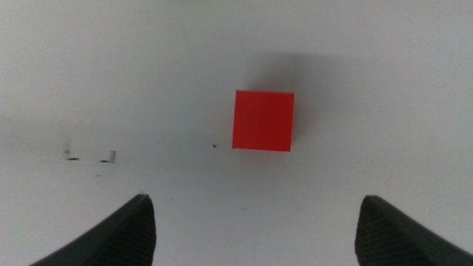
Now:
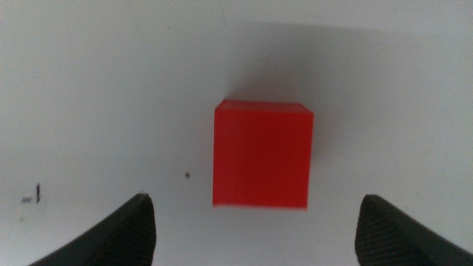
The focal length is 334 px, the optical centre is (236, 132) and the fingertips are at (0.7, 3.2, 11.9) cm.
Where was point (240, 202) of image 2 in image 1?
[249, 147]
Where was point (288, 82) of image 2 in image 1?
[282, 85]
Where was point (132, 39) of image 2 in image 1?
[185, 55]
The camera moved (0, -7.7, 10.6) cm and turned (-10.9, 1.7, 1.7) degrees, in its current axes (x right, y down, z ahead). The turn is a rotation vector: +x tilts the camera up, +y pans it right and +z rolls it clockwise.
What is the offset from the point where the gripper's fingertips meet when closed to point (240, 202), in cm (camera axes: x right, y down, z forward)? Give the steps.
In image 1: (249, 147)
Lens distortion: small
Corrected for the turn = (249, 147) rotated by (10.9, -1.7, -1.7) degrees = (239, 83)
Shift in y = 83 − 202 = -119 px
Pixels from centre = 83 − 132 = -49 px
Depth = (focal length × move down − pixels from centre × move ahead) ÷ shift = (334 × (-7.7) − (-49) × 10.6) ÷ (-119) = (-2571.8 − (-519.4)) ÷ (-119) = -2052.4 ÷ (-119) = 17.2 cm
Right of the camera = (x − centre x) × depth ÷ focal length = (240 − 236) × 17.2 ÷ 334 = 0.2 cm
Down from the camera = (y − centre y) × depth ÷ focal length = (202 − 132) × 17.2 ÷ 334 = 3.6 cm
From the fingertips = (right, down, depth) − fingertips = (0.2, 3.6, 17.2) − (0.7, 3.2, 11.9) = (-0.5, 0.4, 5.3) cm
Would closing now pinch that exact spot? no
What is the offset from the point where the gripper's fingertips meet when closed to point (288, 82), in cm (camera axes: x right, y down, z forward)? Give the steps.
In image 1: (282, 85)
Lens distortion: small
Corrected for the turn = (282, 85) rotated by (10.9, -1.7, -1.7) degrees = (271, 17)
Shift in y = 17 − 82 = -65 px
Pixels from centre = 17 − 132 = -115 px
Depth = (focal length × move down − pixels from centre × move ahead) ÷ shift = (334 × (-7.7) − (-115) × 10.6) ÷ (-65) = (-2571.8 − (-1219)) ÷ (-65) = -1352.8 ÷ (-65) = 20.8 cm
Right of the camera = (x − centre x) × depth ÷ focal length = (288 − 236) × 20.8 ÷ 334 = 3.2 cm
Down from the camera = (y − centre y) × depth ÷ focal length = (82 − 132) × 20.8 ÷ 334 = -3.1 cm
From the fingertips = (right, down, depth) − fingertips = (3.2, -3.1, 20.8) − (0.7, 3.2, 11.9) = (2.5, -6.3, 8.9) cm
Would closing now pinch that exact spot? no
